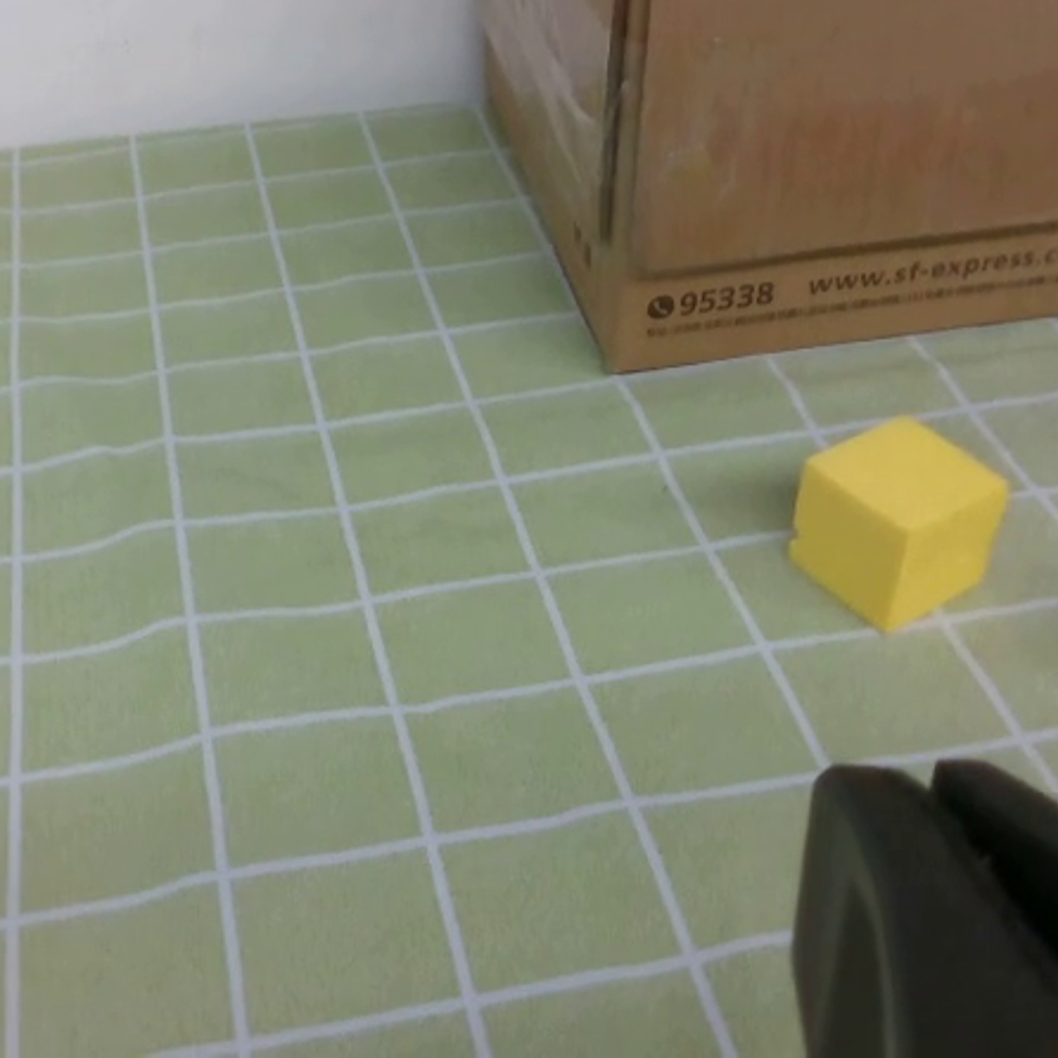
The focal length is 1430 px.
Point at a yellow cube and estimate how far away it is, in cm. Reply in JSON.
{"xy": [900, 511], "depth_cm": 36.2}
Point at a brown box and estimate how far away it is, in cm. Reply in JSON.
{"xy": [795, 131], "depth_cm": 41.1}
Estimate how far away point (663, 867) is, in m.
0.329
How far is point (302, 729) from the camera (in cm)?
36.4
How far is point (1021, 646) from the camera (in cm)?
37.4
